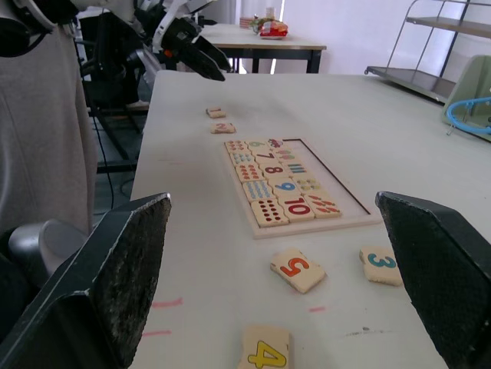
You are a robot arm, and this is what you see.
Q1. What is the depth value of the number tile located at (299,270)? In centimetres, please. No need to be exact. Number only.
A1. 22

Q2. Report the longest visible dimension of the number tile located at (299,270). In centimetres, please. No need to be exact. Number only.
A2. 4

Q3. Say the depth of the puzzle board located at (302,159). In centimetres, please. No need to be exact. Number only.
A3. 38

